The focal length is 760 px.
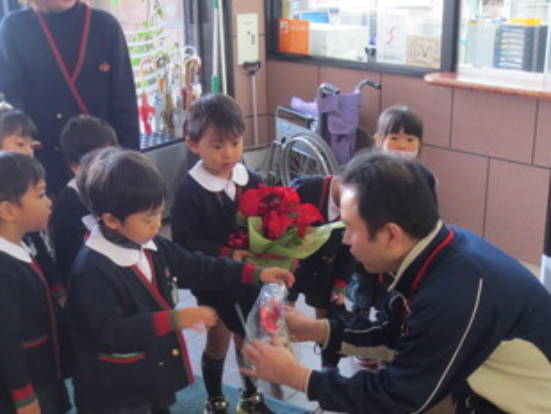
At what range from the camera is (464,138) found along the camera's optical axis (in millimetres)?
3998

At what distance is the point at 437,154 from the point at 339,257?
1.86 meters

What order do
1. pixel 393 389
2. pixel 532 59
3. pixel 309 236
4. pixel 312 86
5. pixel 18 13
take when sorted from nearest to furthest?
pixel 393 389 < pixel 309 236 < pixel 18 13 < pixel 532 59 < pixel 312 86

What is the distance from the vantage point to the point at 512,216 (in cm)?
387

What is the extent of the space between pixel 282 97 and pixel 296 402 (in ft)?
8.90

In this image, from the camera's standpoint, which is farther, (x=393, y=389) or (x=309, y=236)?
(x=309, y=236)

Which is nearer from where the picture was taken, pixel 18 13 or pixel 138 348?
pixel 138 348

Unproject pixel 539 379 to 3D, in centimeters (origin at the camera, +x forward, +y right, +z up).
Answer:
(163, 58, -38)

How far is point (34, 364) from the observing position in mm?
1828

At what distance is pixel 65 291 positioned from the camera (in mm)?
2007

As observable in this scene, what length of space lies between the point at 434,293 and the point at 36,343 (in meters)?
0.95

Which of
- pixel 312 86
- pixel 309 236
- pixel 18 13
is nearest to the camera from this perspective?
pixel 309 236

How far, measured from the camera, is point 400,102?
4.25m

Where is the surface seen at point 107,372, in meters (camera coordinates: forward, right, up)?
(1.75, -0.39, -0.38)

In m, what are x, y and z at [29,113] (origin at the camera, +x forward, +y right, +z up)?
(2.71, -0.85, 0.32)

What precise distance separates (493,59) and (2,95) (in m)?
2.47

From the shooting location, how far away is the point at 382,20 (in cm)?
443

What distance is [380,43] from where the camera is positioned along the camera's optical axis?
4.46 m

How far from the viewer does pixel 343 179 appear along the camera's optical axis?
172 centimetres

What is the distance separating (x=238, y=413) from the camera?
2.57m

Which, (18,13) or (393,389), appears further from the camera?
(18,13)

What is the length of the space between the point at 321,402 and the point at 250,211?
677 mm

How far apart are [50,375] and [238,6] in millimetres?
3385
